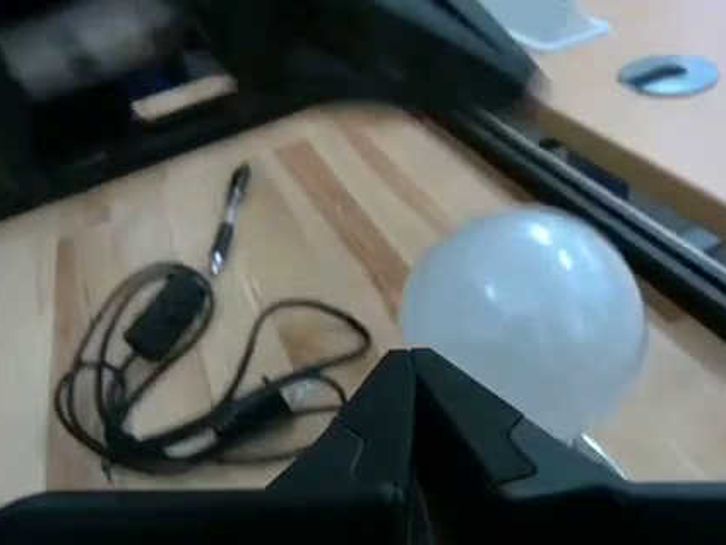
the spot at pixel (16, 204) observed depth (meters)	0.522
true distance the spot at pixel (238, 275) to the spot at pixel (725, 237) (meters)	0.310
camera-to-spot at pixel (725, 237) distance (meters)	0.332
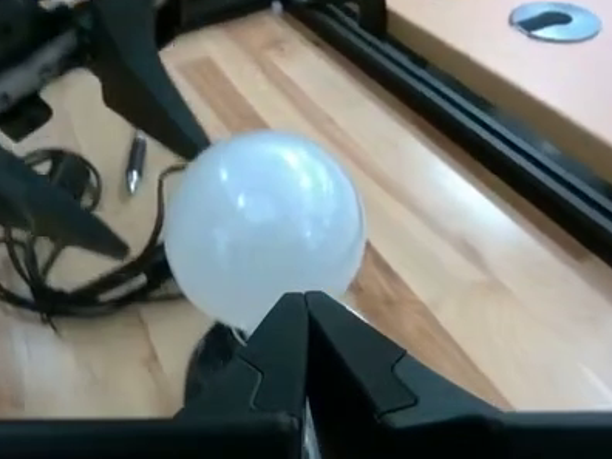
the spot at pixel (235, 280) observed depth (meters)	0.125
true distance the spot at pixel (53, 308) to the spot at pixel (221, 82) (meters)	0.246
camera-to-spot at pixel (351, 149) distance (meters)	0.368
